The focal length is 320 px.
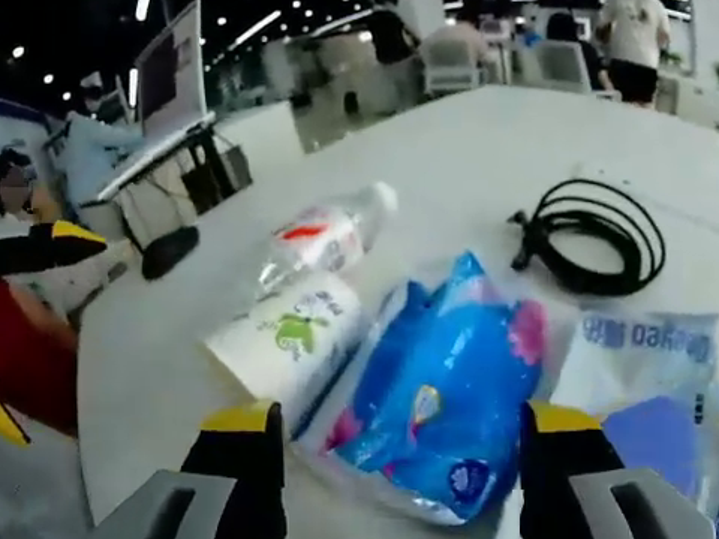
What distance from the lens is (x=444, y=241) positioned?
0.26m

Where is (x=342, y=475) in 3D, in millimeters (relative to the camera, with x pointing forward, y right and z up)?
(132, -11, -100)

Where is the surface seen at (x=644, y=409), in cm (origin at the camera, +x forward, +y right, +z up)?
(9.4, 13.3, -6.9)

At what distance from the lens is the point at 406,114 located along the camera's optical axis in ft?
2.15

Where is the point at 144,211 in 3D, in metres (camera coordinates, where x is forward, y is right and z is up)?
(0.753, -0.624, 0.161)

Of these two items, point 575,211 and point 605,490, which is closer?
point 605,490

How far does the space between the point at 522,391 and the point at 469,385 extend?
0.03 metres

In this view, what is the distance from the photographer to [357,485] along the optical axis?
4.99 inches

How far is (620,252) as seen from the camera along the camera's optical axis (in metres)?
0.19

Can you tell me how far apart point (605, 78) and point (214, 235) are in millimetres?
2462

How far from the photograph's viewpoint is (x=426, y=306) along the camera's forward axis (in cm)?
16.7

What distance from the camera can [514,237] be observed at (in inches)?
9.29

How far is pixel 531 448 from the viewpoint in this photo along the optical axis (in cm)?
6.6

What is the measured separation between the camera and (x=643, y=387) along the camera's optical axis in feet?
0.35

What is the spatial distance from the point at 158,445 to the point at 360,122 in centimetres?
405.8

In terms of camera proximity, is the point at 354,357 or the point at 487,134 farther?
the point at 487,134

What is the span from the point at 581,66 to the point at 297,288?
6.956 ft

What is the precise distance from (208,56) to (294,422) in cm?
516.4

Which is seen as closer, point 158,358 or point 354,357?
point 354,357

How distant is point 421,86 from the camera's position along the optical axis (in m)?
2.88

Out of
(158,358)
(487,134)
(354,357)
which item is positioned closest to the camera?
(354,357)

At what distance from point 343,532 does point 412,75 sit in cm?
354.8

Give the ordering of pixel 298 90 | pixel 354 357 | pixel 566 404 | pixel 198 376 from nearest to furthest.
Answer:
pixel 566 404 < pixel 354 357 < pixel 198 376 < pixel 298 90
